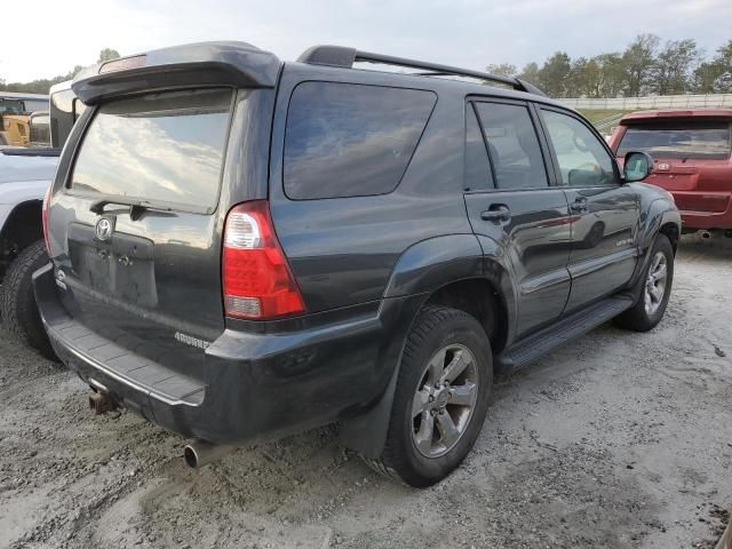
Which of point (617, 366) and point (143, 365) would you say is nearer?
point (143, 365)

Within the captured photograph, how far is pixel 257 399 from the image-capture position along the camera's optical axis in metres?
1.96

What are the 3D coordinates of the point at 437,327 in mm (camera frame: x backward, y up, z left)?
(-2494, -228, -306)

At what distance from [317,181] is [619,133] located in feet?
22.9

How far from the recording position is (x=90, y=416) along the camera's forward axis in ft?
10.8

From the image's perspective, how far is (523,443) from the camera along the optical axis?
10.1ft

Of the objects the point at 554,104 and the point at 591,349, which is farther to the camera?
the point at 591,349

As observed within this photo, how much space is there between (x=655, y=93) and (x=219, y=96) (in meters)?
79.9

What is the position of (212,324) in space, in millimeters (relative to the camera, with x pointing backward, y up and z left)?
(-2057, -176, 543)

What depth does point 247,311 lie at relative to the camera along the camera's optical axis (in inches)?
77.2

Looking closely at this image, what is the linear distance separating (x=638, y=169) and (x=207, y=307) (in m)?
3.36

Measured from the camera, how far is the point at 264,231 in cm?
193

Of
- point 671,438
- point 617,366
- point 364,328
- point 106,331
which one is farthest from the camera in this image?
point 617,366

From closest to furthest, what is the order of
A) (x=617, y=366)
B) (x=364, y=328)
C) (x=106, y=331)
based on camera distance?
1. (x=364, y=328)
2. (x=106, y=331)
3. (x=617, y=366)

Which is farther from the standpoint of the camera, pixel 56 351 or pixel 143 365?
pixel 56 351

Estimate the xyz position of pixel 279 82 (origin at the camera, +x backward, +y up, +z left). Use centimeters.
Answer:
(-204, 67, 30)

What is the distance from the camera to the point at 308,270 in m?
2.00

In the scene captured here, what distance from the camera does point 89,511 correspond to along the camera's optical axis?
248 cm

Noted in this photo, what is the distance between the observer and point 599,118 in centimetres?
3769

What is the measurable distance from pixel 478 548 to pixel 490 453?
2.35ft

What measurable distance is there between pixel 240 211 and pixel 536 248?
70.0 inches

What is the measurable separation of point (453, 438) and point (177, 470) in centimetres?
132

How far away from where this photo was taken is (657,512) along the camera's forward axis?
8.31 ft
